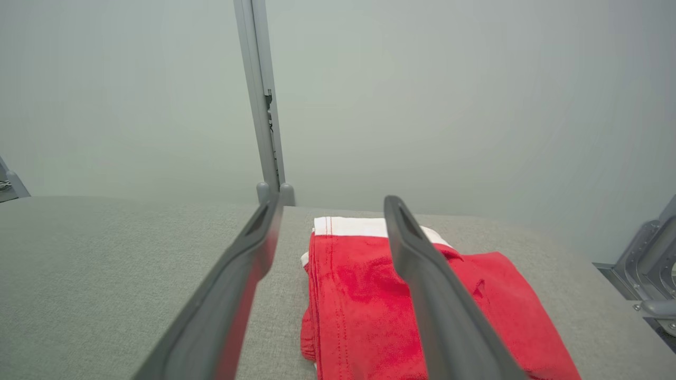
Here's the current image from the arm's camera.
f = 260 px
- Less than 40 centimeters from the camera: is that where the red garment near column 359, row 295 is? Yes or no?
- yes
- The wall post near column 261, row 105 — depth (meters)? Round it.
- 0.65 meters
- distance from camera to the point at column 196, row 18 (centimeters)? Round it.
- 56 centimeters
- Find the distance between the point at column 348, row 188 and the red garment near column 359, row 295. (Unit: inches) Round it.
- 21 inches
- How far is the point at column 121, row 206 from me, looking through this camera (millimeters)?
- 455 millimeters
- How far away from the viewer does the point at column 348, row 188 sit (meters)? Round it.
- 0.73 meters
